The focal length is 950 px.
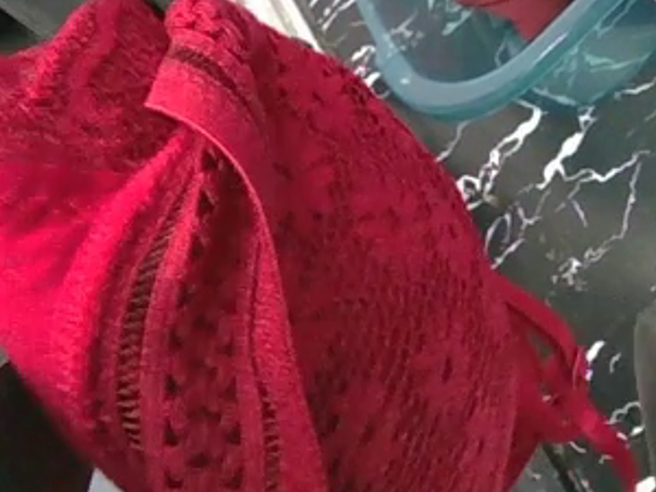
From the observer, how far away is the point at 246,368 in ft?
0.373

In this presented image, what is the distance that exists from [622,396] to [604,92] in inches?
5.97

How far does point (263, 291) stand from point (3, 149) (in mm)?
37

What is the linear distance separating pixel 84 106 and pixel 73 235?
0.017 meters

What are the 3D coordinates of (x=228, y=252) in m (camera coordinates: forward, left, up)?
(0.116, 0.012, -0.001)

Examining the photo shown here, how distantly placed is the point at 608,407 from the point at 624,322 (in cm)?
3.9

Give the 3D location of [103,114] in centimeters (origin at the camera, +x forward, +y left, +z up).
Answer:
(12.3, 2.8, 1.7)

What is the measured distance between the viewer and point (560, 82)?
45.7 cm

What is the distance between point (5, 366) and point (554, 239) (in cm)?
38.0

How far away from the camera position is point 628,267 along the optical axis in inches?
16.76

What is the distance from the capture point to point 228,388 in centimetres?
11.3

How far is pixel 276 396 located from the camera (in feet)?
0.373

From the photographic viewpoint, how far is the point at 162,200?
4.58 inches

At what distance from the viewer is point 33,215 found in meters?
0.118

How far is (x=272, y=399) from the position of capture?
114mm

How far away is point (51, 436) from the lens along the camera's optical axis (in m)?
0.126

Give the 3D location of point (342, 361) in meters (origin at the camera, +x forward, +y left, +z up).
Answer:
(0.127, -0.002, -0.015)

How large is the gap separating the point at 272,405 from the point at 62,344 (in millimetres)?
25
